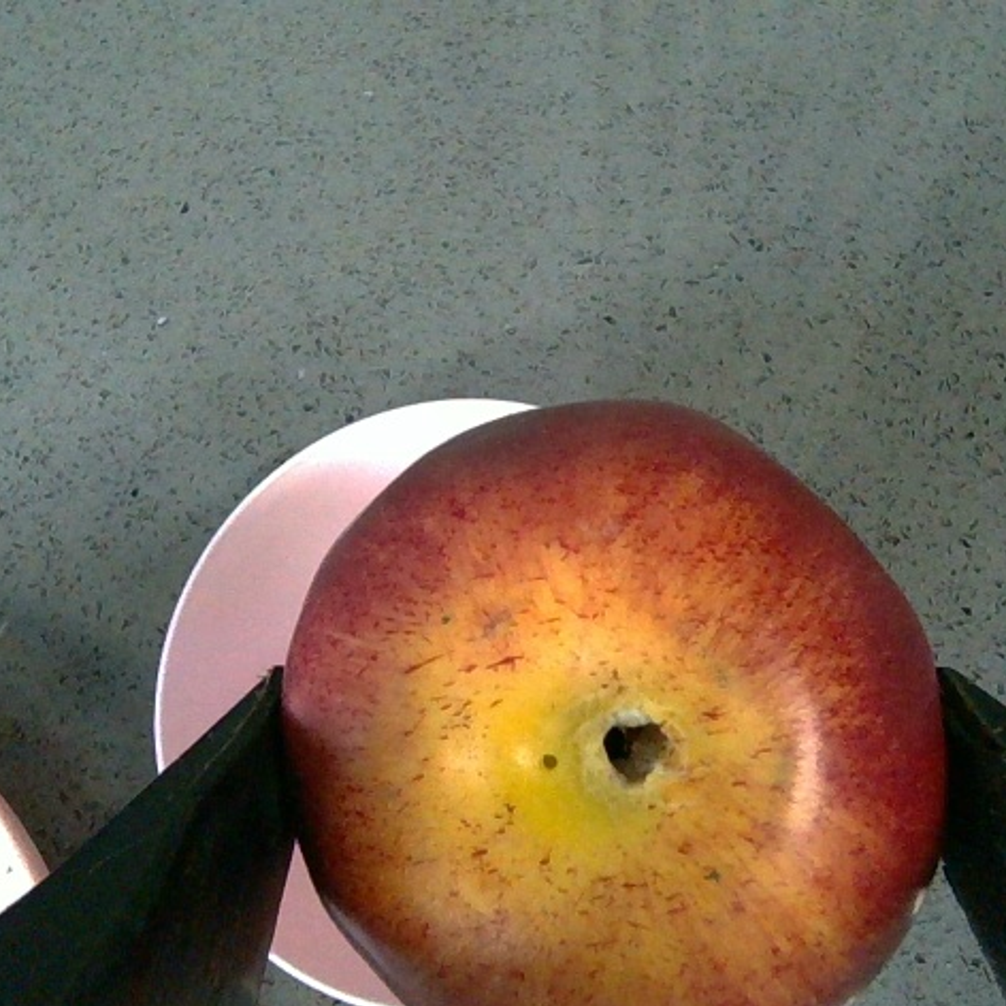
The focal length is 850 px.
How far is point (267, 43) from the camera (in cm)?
31.2
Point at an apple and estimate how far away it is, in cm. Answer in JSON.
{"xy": [612, 702], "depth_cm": 7.5}
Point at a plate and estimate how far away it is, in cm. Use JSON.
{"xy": [241, 597], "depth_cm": 18.3}
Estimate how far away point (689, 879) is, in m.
0.072
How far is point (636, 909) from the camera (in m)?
0.072
